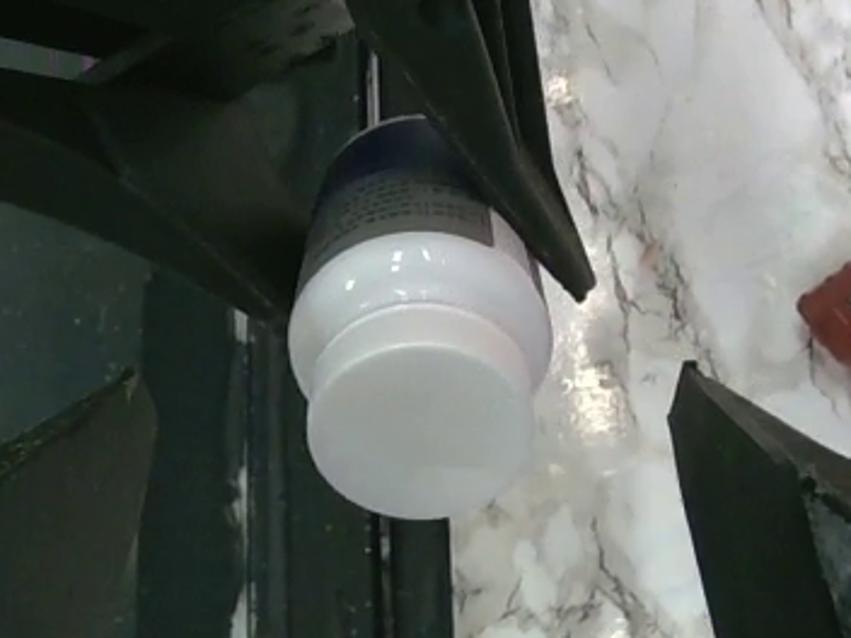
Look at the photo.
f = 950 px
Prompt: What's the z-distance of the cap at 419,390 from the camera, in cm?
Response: 15.6 centimetres

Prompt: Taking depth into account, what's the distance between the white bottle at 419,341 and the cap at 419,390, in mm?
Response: 9 millimetres

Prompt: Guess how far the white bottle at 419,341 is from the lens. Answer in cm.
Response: 15.2 centimetres

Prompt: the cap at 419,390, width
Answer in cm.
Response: 3.8 centimetres

